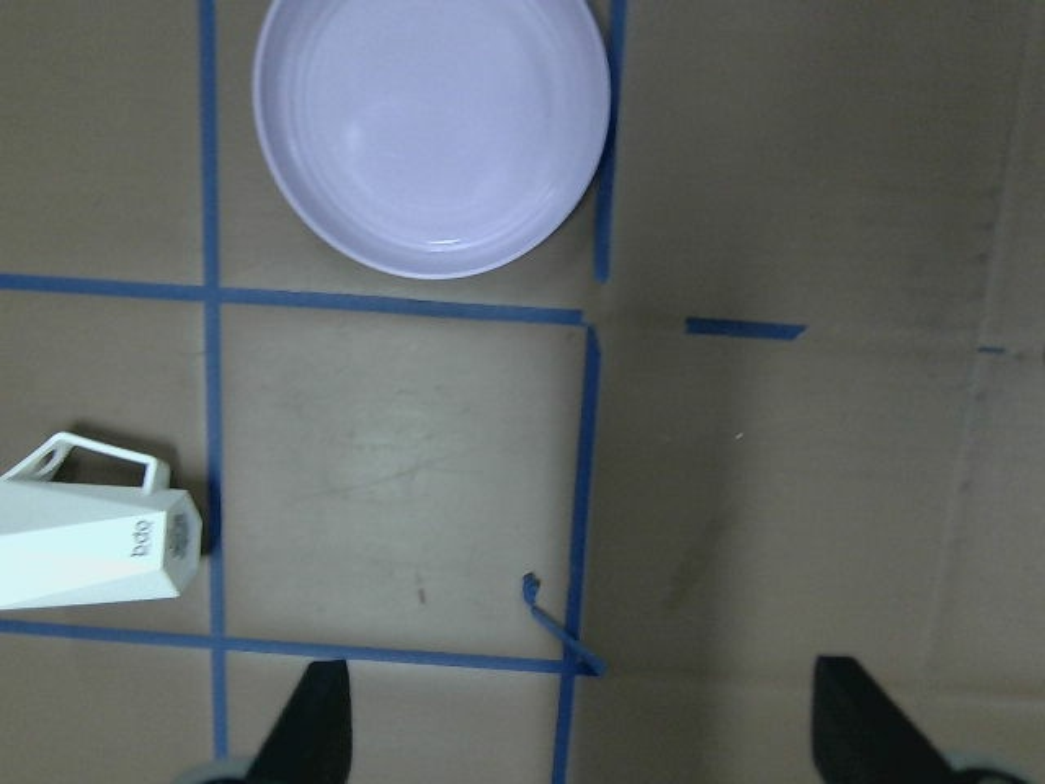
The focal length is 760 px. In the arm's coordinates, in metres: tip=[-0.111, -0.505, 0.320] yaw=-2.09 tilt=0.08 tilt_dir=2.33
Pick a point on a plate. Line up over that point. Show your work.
Plate: at (433, 129)
Spot straight below the gripper: (558, 391)
Gap right in the image ~ -0.073 m
Gap up in the image ~ 0.160 m
Image right, in the arm's axes = (cos(yaw), sin(yaw)) = (cos(-2.09), sin(-2.09)) = (-0.496, -0.868)
Image up, in the arm's axes = (-sin(yaw), cos(yaw)) = (0.868, -0.496)
Move = gap right * image right + gap up * image up = -0.073 * (-0.496, -0.868) + 0.160 * (0.868, -0.496) = (0.175, -0.016) m
New position = tip + move = (-0.111, -0.505) + (0.175, -0.016) = (0.064, -0.521) m
Distance to move = sqrt(0.175**2 + (-0.016)**2) = 0.176 m
Already lined up (within 0.02 m)? 0.176 >= 0.02, so no
